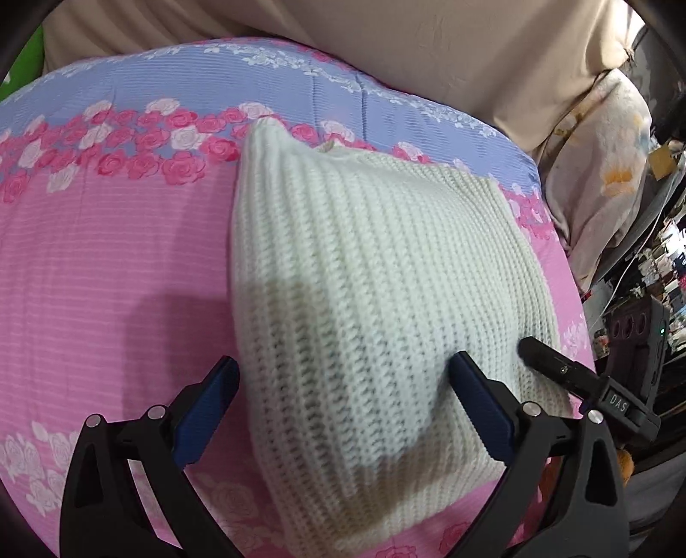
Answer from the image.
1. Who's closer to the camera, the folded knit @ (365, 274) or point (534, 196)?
It's the folded knit @ (365, 274).
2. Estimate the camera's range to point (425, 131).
33.2cm or so.
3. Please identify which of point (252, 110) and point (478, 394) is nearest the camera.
That's point (478, 394).
